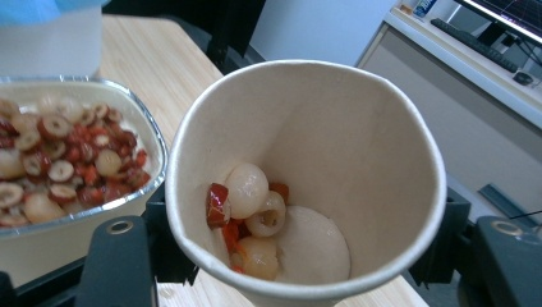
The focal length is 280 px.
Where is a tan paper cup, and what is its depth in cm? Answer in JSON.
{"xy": [309, 118], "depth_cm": 11.7}
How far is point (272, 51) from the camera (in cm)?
185.0
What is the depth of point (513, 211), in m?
1.103
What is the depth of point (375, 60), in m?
1.392
